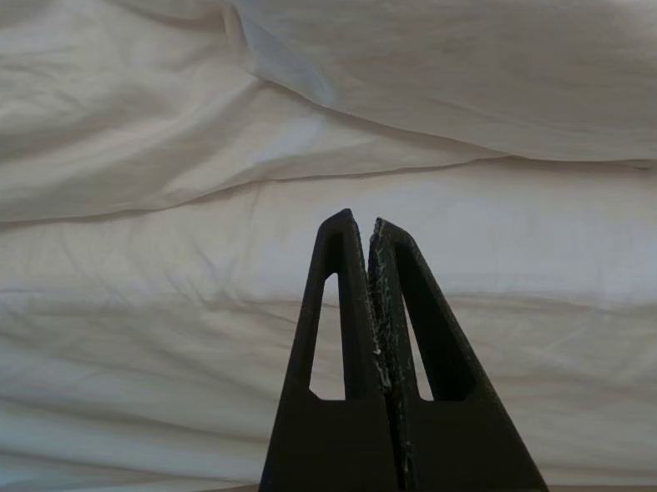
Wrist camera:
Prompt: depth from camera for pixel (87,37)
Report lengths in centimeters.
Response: Its depth is about 30.5 centimeters.

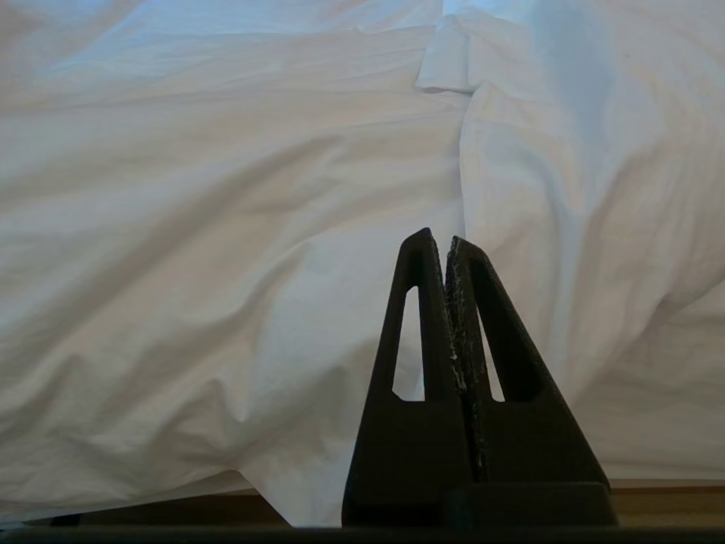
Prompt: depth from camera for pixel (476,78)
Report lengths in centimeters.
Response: Its depth is about 36.6 centimeters.

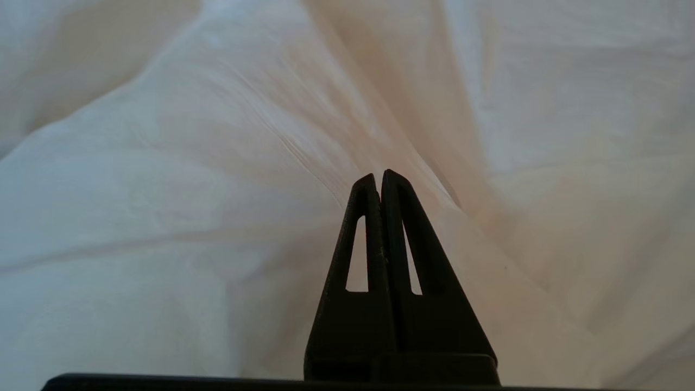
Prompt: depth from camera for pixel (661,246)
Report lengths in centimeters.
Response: Its depth is about 26.0 centimeters.

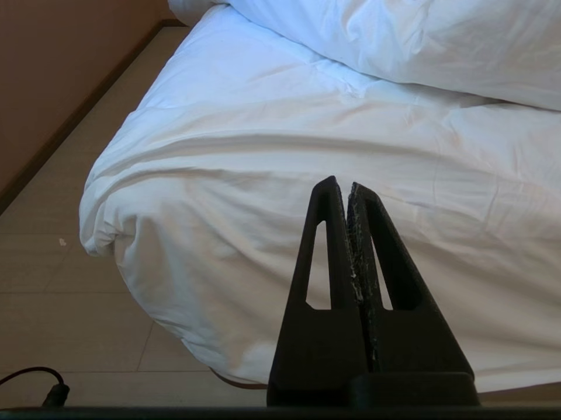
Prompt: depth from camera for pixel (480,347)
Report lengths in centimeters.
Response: Its depth is about 42.0 centimeters.

